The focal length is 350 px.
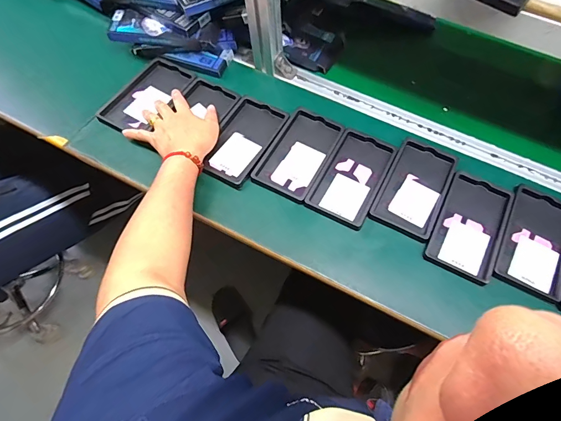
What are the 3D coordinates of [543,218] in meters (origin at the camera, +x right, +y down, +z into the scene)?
(0.391, 0.012, 0.493)

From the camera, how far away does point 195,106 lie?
622 millimetres

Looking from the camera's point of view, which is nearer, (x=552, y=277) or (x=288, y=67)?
(x=552, y=277)

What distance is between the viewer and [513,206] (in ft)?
1.66

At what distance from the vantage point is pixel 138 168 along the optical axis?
59.1 centimetres

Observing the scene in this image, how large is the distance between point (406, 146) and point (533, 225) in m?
0.22

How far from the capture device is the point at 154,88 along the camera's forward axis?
2.110 ft

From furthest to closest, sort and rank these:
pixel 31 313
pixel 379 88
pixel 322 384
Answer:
pixel 31 313 → pixel 379 88 → pixel 322 384

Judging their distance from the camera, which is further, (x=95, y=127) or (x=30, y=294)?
(x=30, y=294)

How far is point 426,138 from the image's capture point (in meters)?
0.58

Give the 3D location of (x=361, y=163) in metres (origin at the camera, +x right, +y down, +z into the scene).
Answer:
(0.131, -0.077, 0.559)

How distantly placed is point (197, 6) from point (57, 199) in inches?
22.73

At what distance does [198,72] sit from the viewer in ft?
2.12

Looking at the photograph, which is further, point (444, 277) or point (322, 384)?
point (322, 384)

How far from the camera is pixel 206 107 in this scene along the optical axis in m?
0.62

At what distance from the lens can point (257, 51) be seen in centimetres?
62.1

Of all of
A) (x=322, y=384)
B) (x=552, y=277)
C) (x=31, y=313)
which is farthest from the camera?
(x=31, y=313)

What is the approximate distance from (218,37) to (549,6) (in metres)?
0.52

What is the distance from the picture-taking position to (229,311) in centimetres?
107.9

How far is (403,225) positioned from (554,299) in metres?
0.22

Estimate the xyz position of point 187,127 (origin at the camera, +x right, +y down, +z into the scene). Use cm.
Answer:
(-13.9, -12.6, 54.6)

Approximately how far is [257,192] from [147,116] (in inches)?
9.01

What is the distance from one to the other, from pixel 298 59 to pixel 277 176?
0.24 m
